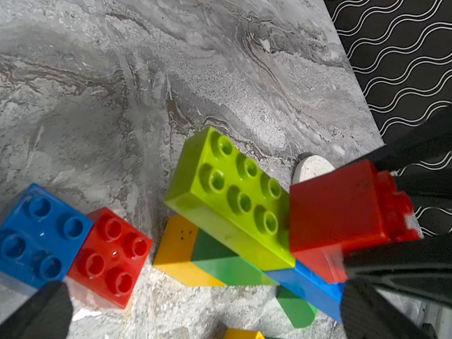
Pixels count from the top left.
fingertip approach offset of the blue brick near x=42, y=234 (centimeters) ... 3.2
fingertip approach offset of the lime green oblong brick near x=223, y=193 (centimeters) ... 3.8
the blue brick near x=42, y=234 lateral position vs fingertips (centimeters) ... left 6.8
